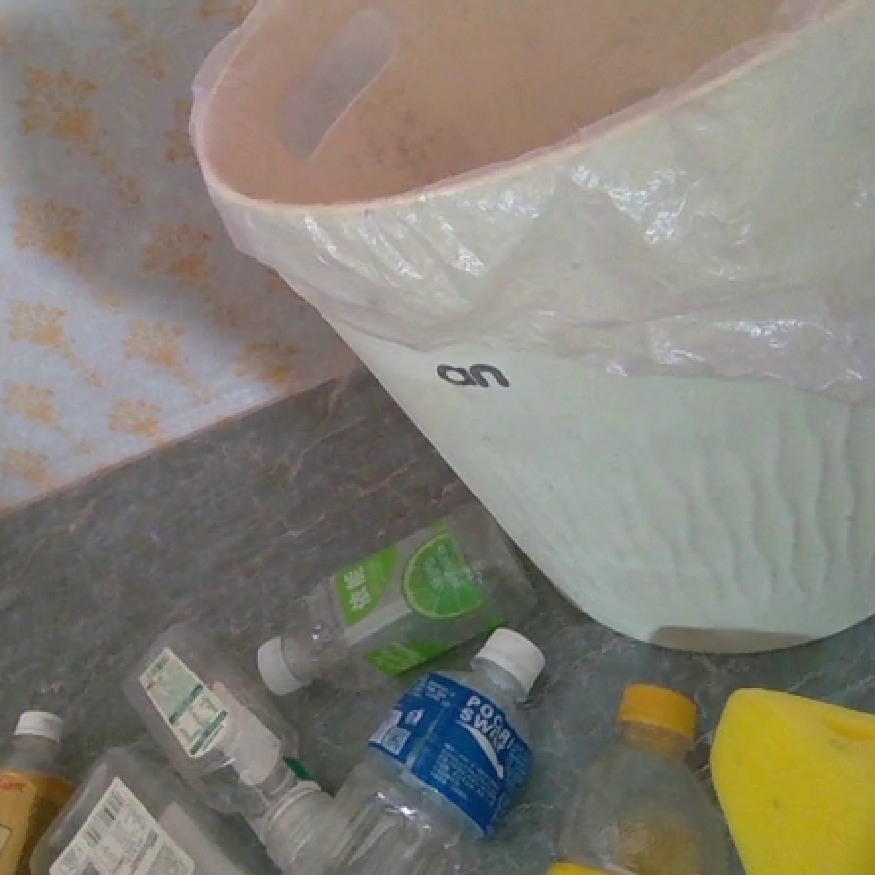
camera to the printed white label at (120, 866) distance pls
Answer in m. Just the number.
0.403

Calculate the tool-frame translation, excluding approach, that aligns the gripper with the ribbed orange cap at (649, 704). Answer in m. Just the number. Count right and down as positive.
[+0.136, +0.171]

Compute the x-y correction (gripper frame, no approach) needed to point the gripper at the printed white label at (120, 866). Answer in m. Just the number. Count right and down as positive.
[-0.110, +0.308]

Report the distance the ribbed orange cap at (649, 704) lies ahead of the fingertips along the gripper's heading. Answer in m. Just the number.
0.174

